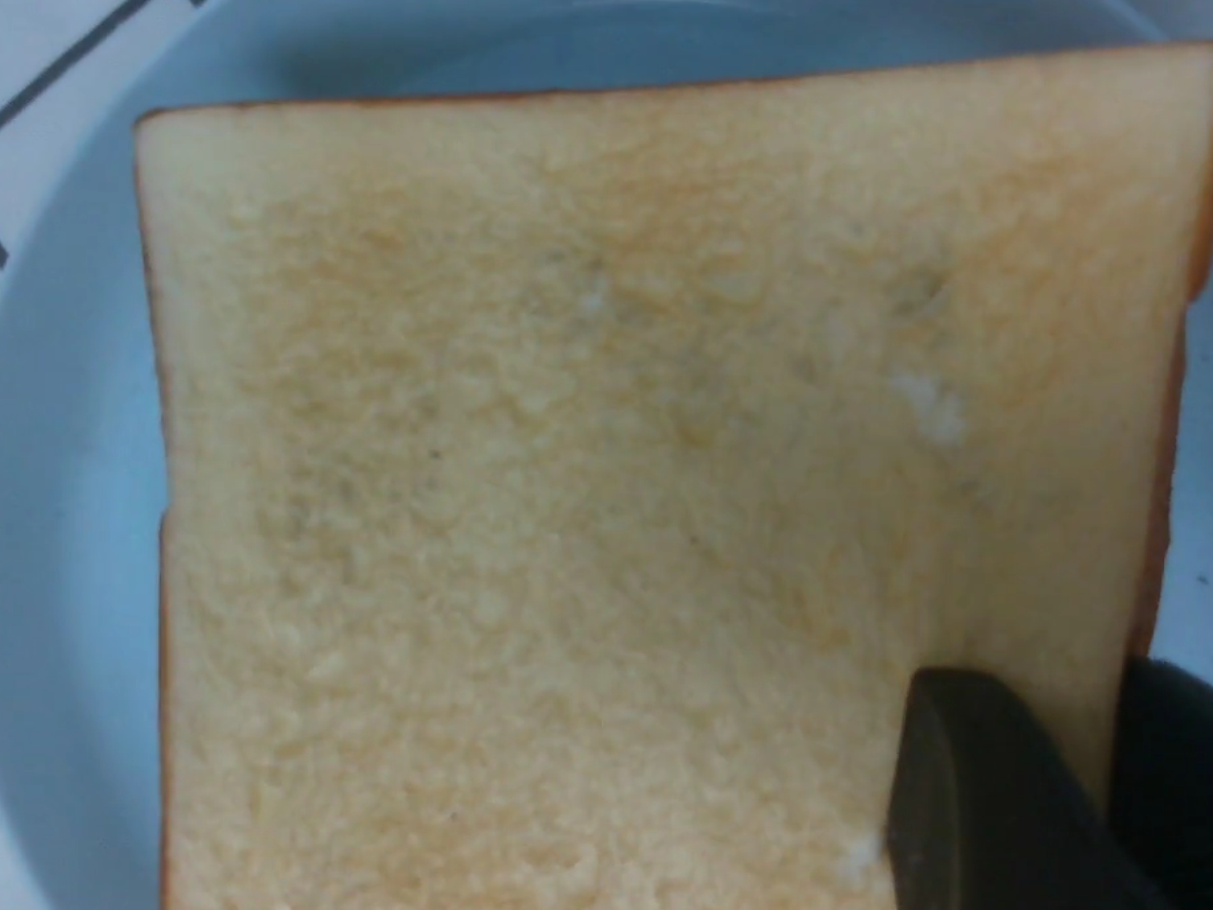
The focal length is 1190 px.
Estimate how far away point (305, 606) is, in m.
0.128
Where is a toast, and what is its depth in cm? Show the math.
Pixel: (675, 375)
Edges: (168, 512), (1169, 476)
Size in the image = sqrt((1169 - 168)^2 + (512 - 476)^2) = 1002 px
True size ≈ 10.2 cm
Depth = focal length * true size / size in the image = 1190 * 10.2 / 1002 = 12.1 cm
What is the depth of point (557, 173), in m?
0.119
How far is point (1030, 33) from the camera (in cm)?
15.5
